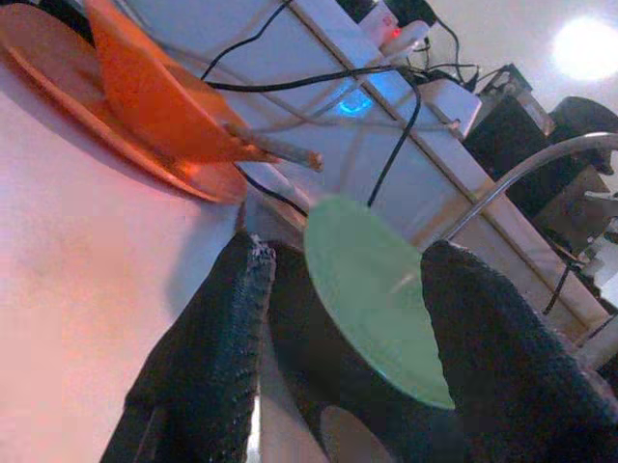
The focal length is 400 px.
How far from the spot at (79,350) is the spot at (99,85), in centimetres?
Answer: 24.2 centimeters
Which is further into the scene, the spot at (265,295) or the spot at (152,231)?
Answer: The spot at (152,231)
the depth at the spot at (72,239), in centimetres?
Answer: 16.0 centimeters
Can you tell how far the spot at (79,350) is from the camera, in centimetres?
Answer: 12.3 centimeters
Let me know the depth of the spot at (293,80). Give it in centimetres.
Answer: 48.1 centimeters
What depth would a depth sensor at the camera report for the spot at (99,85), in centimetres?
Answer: 29.3 centimeters
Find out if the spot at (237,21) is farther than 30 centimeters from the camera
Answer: Yes
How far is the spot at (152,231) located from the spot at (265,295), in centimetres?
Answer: 14.2 centimeters
